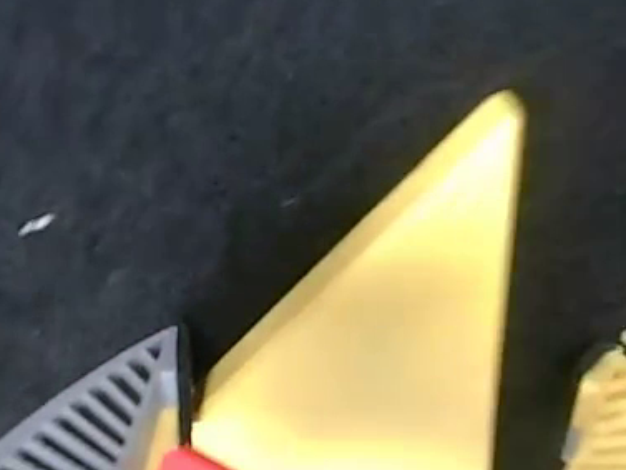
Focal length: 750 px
1. What is the depth value of the spot at pixel (x=593, y=256)?
A) 11.0 cm
B) 5.8 cm
C) 3.0 cm
D) 20.9 cm
A)
2. Estimate the camera's range to the spot at pixel (x=266, y=268).
A) 11.0 cm
B) 35.6 cm
C) 19.8 cm
A)
3. What's the depth of the spot at pixel (x=29, y=284) in this frame?
A) 6.4 cm
B) 11.1 cm
B)
4. depth from camera for the spot at pixel (x=97, y=87)
A) 9.4 cm
B) 19.6 cm
A)
5. Quick one: the spot at pixel (x=515, y=123) nearer the lens than the spot at pixel (x=316, y=439)?
A) No
B) Yes
B)
6. Estimate depth: the spot at pixel (x=298, y=298).
A) 23.1 cm
B) 15.9 cm
C) 33.6 cm
D) 10.9 cm
D)
7. Between the spot at pixel (x=97, y=87) and the spot at pixel (x=515, y=123), how far is it?
A) 8.7 cm
B) 5.2 cm
B)
